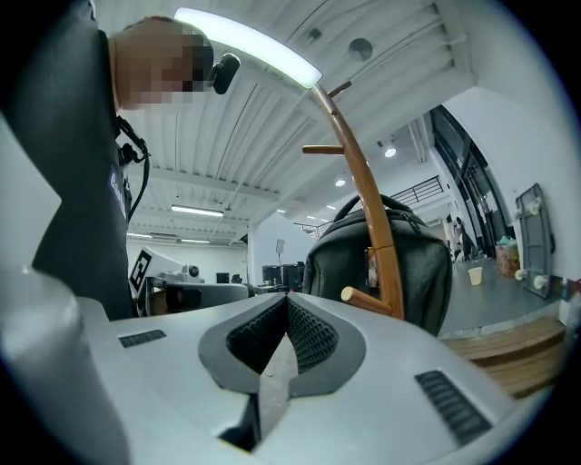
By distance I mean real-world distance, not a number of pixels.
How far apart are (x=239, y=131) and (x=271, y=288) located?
2.955 metres

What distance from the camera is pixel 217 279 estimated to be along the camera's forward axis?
361.2 cm

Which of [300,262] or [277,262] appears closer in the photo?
[277,262]

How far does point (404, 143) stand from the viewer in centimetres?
392.1

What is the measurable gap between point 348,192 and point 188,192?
5472 millimetres

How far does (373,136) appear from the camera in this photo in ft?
4.763

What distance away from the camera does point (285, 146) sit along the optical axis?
1856 millimetres

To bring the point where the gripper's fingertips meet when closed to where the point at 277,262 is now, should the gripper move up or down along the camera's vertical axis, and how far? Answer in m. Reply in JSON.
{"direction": "down", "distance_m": 1.047}

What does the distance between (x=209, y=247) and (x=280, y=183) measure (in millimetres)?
3657

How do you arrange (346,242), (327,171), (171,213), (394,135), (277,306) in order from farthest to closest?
(394,135), (171,213), (327,171), (346,242), (277,306)

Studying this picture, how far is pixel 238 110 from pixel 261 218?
2804 millimetres

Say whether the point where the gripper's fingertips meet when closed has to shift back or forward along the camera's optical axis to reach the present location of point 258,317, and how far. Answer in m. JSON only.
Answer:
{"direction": "back", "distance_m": 0.032}

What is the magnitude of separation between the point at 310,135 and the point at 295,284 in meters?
4.136

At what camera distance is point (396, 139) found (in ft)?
12.568

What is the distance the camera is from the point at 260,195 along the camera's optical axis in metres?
2.873

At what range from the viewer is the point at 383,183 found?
5.289 m

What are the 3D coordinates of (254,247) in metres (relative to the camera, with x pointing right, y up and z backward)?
(-1.071, -0.554, -4.064)

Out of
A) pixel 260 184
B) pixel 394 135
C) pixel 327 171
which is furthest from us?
pixel 394 135

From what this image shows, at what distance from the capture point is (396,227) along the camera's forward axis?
184 millimetres

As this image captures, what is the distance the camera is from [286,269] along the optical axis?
14.052 feet

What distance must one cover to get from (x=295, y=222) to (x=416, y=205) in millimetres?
5170

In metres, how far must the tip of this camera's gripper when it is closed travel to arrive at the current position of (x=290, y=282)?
4.468

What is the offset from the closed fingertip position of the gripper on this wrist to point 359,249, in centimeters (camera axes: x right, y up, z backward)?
(12.2, 2.0, -10.4)

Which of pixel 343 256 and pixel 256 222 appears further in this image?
pixel 256 222

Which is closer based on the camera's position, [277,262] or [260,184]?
[260,184]

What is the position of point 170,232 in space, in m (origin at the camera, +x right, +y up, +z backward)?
(-4.106, -0.128, -3.828)

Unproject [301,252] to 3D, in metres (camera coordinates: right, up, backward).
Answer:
(0.442, -0.884, -5.043)
